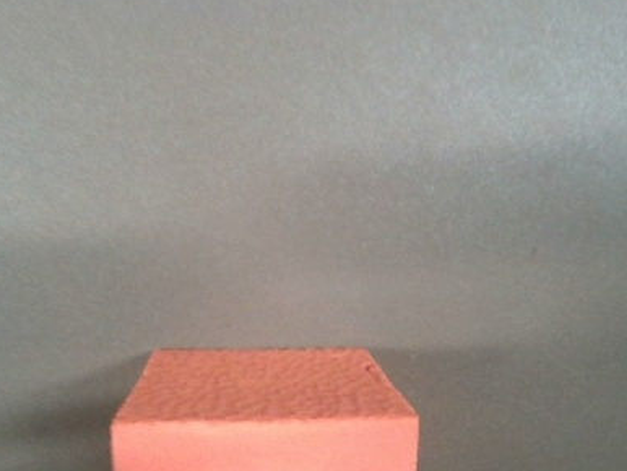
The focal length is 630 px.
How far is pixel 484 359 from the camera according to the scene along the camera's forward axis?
6.91 inches

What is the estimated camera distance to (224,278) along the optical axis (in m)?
0.17

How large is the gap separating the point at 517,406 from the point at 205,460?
3.97 inches

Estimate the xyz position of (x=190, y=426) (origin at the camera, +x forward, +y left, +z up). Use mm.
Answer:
(115, 23, -36)

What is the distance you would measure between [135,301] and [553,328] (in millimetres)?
116

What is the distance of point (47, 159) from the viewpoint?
161 mm

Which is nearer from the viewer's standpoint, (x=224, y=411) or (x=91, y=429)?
(x=224, y=411)

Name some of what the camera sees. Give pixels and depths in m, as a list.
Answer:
- orange block (263, 453): 0.117 m

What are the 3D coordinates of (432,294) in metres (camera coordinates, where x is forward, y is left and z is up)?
(0.173, -0.033, -0.016)

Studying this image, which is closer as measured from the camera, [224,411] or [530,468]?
[224,411]

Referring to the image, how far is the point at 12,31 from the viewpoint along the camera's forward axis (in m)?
0.16

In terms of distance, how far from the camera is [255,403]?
0.13 m

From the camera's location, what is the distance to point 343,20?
16.6 cm

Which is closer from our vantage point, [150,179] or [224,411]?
[224,411]

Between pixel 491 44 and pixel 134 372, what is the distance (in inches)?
5.06

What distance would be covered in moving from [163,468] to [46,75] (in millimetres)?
102

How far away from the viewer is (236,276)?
0.550 feet

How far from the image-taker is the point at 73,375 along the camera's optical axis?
16.6 cm
